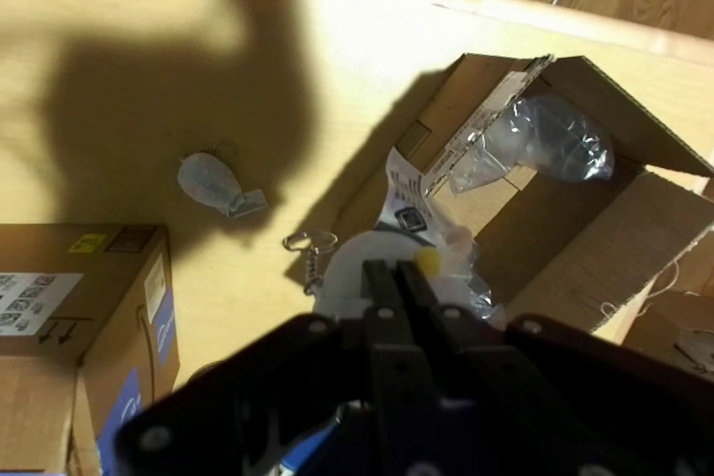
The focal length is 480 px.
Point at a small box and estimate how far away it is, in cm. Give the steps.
Location: (578, 240)
Opposite edges: (437, 92), (653, 276)
Size in the image = sqrt((653 - 437)**2 + (276 - 92)**2) = 284 px
Actual size ~ 25.8 cm
Distance = focal length * actual size / size in the image = 480 * 25.8 / 284 = 43.6 cm
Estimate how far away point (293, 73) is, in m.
0.53
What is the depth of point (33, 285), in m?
0.44
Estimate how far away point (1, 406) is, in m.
0.33
